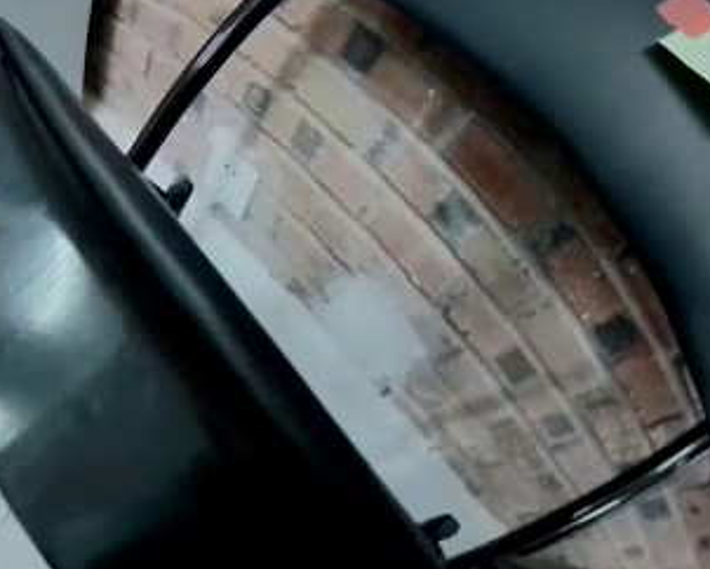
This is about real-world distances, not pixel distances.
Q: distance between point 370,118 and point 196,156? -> 27.9 centimeters
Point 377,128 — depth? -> 36.5 centimeters
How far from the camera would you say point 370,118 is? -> 36.5 centimeters
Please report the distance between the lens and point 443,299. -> 40.1 centimeters
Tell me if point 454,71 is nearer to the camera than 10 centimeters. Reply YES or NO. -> NO
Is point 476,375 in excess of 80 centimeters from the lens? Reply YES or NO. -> NO
